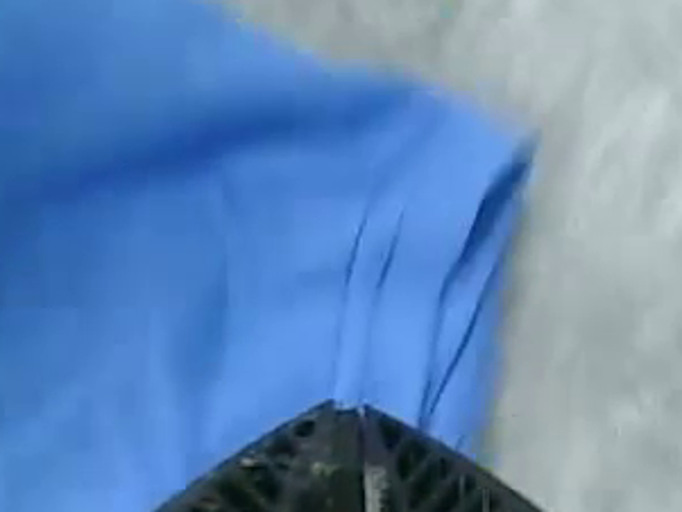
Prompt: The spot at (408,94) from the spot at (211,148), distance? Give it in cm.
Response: 3.9 cm or so.

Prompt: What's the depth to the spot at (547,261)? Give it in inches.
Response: Estimated at 8.0 in.

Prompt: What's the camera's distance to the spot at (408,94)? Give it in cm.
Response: Around 19.7 cm.

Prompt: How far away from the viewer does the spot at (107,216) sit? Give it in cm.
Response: It's about 19.2 cm away.

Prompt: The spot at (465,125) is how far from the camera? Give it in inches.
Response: The depth is 7.8 in.

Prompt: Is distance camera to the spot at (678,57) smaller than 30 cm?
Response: yes

